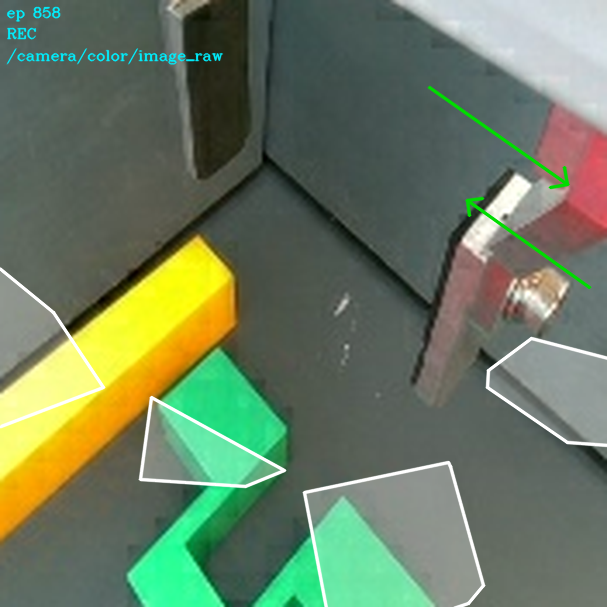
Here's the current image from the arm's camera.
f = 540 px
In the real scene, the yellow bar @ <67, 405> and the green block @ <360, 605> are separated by 17 cm, point to point.
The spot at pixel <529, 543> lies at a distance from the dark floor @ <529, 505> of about 2 cm.
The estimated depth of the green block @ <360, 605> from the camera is 25 cm.
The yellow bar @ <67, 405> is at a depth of 29 cm.
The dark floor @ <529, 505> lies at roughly 31 cm from the camera.
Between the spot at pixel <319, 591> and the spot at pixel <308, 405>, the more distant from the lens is the spot at pixel <308, 405>.
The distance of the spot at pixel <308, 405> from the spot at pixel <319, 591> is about 10 cm.
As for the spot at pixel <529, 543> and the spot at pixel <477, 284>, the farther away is the spot at pixel <529, 543>.
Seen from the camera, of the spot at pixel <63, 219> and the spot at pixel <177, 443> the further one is the spot at pixel <63, 219>.
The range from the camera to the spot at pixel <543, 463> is 32 cm.
